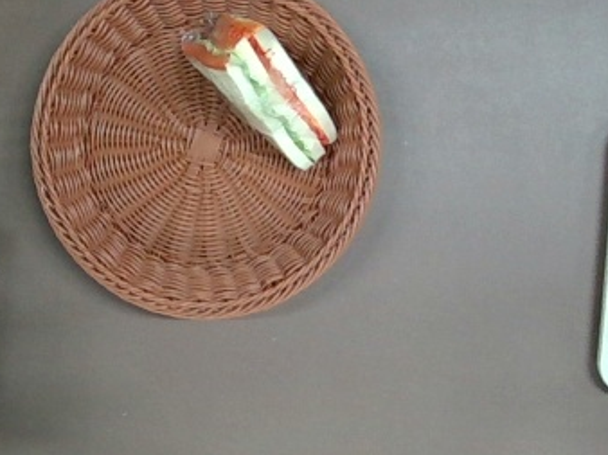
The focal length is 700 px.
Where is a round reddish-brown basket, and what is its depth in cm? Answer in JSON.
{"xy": [171, 200], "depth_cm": 62.4}
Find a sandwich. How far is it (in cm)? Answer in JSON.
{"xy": [234, 51], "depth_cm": 49.9}
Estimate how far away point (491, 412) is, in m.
0.660
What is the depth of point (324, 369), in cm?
65.6
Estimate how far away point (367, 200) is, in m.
0.584
